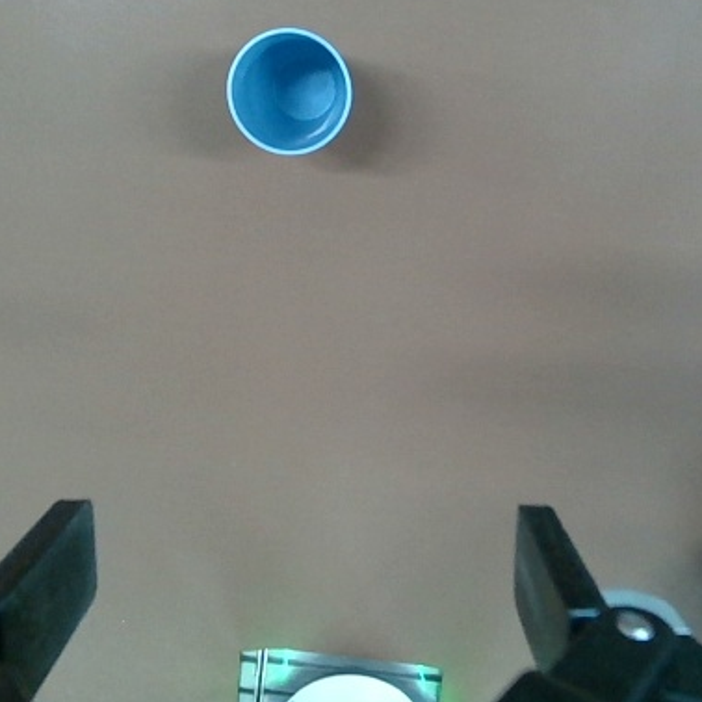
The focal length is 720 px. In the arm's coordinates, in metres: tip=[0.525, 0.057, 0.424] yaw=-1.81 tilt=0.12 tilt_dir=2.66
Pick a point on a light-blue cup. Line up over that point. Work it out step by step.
Light-blue cup: pixel (290, 95)
Going straight down, the gripper lands at: (354, 214)
Error right in the picture ~ -0.049 m
Error up in the picture ~ 0.094 m
Picture right, in the arm's axes = (cos(yaw), sin(yaw)) = (cos(-1.81), sin(-1.81)) = (-0.237, -0.972)
Picture up, in the arm's axes = (-sin(yaw), cos(yaw)) = (0.972, -0.237)
Move = error right * picture right + error up * picture up = -0.049 * (-0.237, -0.972) + 0.094 * (0.972, -0.237) = (0.103, 0.025) m
New position = tip + move = (0.525, 0.057) + (0.103, 0.025) = (0.628, 0.082) m
Length of the move = sqrt(0.103**2 + 0.025**2) = 0.106 m
Lined up before moving (within 0.02 m)? 0.106 >= 0.02, so no
